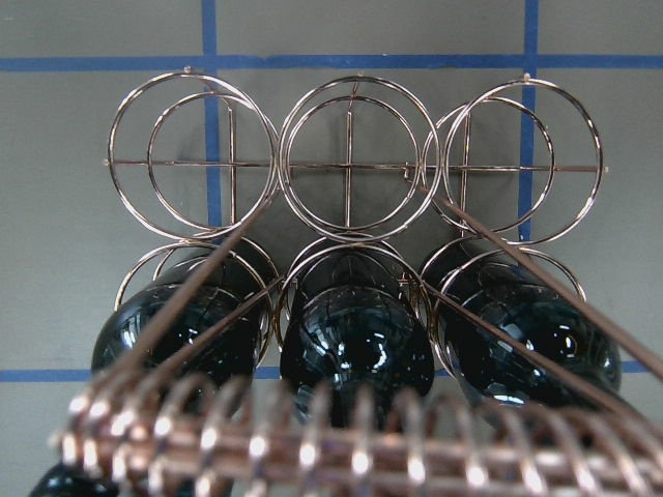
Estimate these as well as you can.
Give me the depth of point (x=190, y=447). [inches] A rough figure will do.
Its depth is about 5 inches.
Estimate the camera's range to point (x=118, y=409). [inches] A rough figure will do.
Maybe 6 inches.
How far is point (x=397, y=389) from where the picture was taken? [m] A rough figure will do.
It's roughly 0.20 metres from the lens.
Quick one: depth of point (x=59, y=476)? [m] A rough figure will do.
Looks like 0.13 metres.
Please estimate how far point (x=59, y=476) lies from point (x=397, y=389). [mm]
~125 millimetres
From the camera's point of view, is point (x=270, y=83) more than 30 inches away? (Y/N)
N
